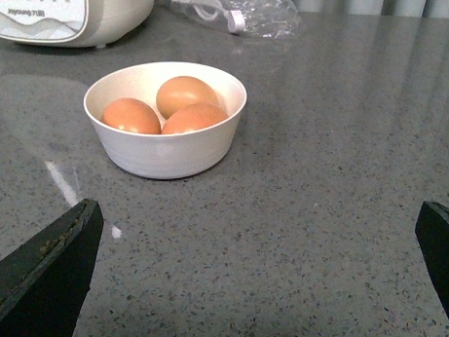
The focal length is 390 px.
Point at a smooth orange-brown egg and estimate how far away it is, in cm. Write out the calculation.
Pixel: (128, 114)
Endpoints: (105, 108), (158, 122)
Apparent size = sqrt((158 - 105)^2 + (122 - 108)^2) = 55 px
Physical size: about 3.9 cm
Depth = focal length * physical size / apparent size = 390 * 3.9 / 55 = 27.7 cm
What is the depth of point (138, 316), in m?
0.189
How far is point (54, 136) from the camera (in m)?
0.321
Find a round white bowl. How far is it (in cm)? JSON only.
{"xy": [149, 156], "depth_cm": 25.2}
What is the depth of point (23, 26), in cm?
44.5
